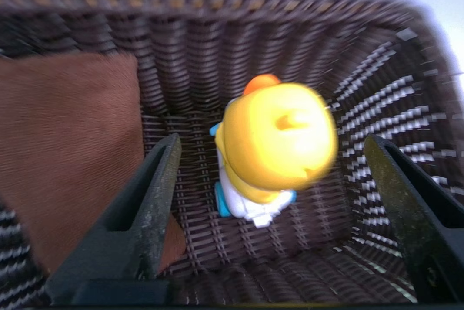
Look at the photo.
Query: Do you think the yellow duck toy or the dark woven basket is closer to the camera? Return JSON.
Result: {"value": "yellow duck toy"}
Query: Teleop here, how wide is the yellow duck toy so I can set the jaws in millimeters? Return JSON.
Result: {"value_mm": 54}
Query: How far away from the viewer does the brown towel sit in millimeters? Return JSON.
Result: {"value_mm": 126}
